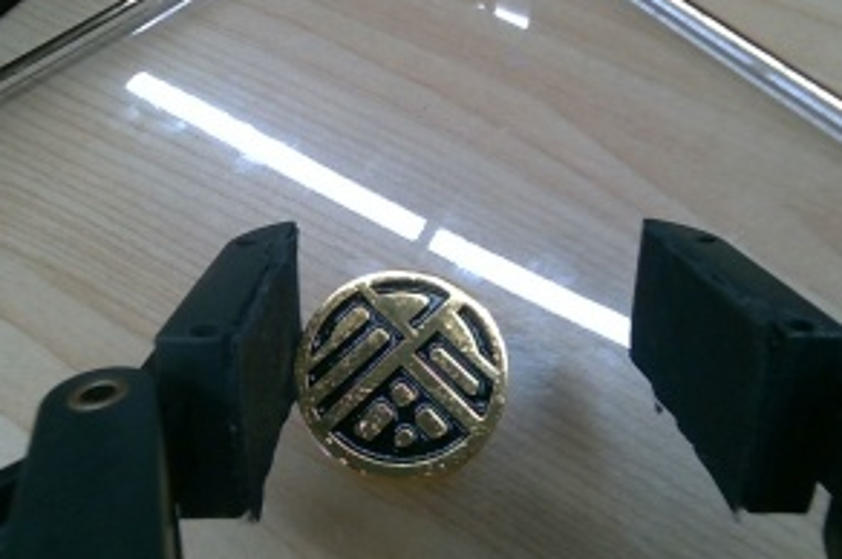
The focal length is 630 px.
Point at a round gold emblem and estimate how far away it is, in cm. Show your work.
Position in the image: (399, 355)
Opposite edges: (402, 275), (402, 473)
Apparent size = 473 - 275 = 198 px
Physical size ≈ 3.2 cm
Distance = focal length × physical size / apparent size = 630 × 3.2 / 198 = 10.2 cm
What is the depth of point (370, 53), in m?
0.17
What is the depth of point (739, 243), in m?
0.14
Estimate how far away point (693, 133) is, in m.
0.15
